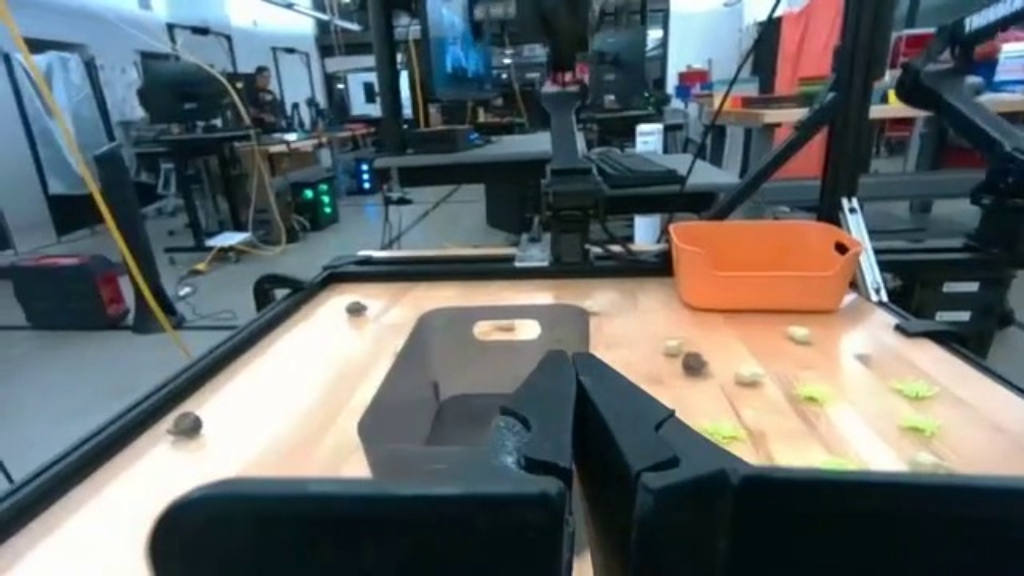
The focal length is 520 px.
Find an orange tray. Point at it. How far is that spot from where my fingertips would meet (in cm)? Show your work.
Where the fingertips would meet: at (564, 384), depth ≈ 11.0 cm
Orange tray: at (797, 277), depth ≈ 58.0 cm
Forward = object depth - fingertip depth = 58.0 - 11.0 = 47.0 cm
Right of the fingertips ≈ 30.6 cm
Down from the fingertips ≈ -3.7 cm
Straight-line distance = √(forward² + right² + down²) = √(47.0² + 30.6² + (-3.7)²) = 56.2 cm
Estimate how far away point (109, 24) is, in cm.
403.7
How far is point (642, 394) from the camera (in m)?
0.083
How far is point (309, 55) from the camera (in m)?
4.870
